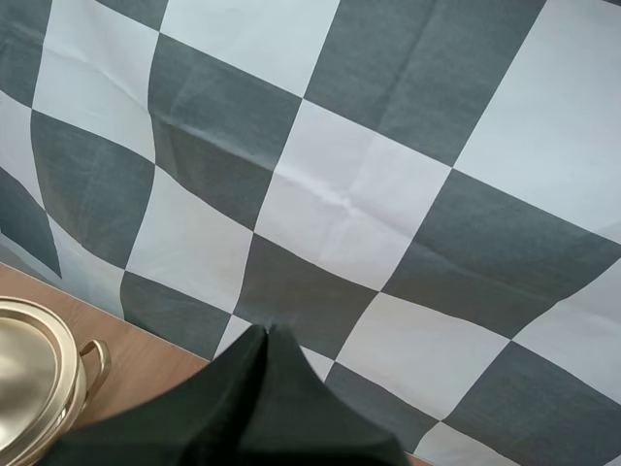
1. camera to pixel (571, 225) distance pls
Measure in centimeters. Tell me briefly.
The z-distance from the camera to pixel (571, 225) is 32.0 cm.
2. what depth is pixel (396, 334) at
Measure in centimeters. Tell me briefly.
Pixel (396, 334) appears at a camera distance of 45.5 cm.
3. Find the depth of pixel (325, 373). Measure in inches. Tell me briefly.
Measured from the camera, pixel (325, 373) is 20.6 in away.
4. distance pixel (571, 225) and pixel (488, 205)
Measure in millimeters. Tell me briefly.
As the crow flies, pixel (571, 225) to pixel (488, 205) is 68 mm.
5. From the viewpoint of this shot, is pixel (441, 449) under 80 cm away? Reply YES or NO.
YES
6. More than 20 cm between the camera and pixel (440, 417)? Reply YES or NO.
YES
